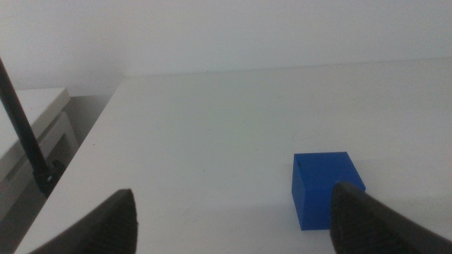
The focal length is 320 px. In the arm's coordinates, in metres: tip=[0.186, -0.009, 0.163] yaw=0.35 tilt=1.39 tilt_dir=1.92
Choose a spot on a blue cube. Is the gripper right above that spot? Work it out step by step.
Blue cube: at (325, 187)
Where the gripper would land: below the picture
Gap right in the picture ≈ 0.076 m
Gap up in the picture ≈ 0.119 m
Picture right, in the arm's axes = (cos(yaw), sin(yaw)) = (cos(0.35), sin(0.35)) = (0.939, 0.343)
Picture up, in the arm's axes = (-sin(yaw), cos(yaw)) = (-0.343, 0.939)
Move = gap right × picture right + gap up × picture up = 0.076 × (0.939, 0.343) + 0.119 × (-0.343, 0.939) = (0.031, 0.138) m
Goal = tip + move = (0.186, -0.009) + (0.031, 0.138) = (0.217, 0.129) m
Distance to move = √(0.031² + 0.138²) = 0.141 m
Lined up (within 0.02 m)? 0.141 ≥ 0.02, so no
